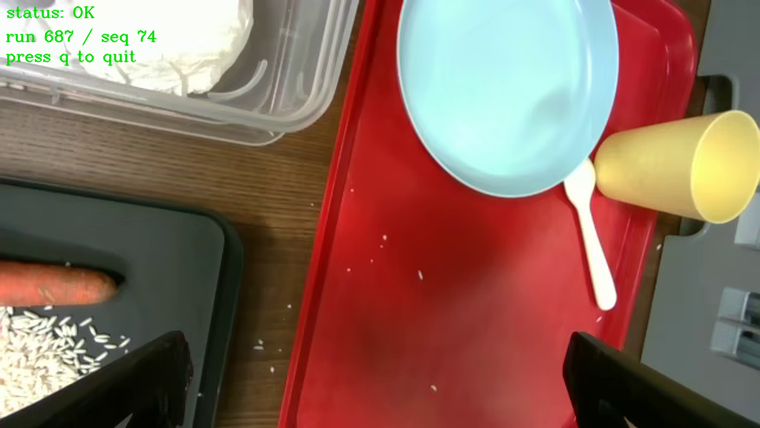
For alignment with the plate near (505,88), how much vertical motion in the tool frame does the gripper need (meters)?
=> 0.032 m up
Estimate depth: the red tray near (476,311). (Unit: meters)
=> 0.301 m
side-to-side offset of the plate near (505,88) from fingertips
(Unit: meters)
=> 0.091 m right
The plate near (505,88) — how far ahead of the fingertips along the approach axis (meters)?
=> 0.223 m
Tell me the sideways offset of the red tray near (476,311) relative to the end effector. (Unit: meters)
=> 0.075 m right
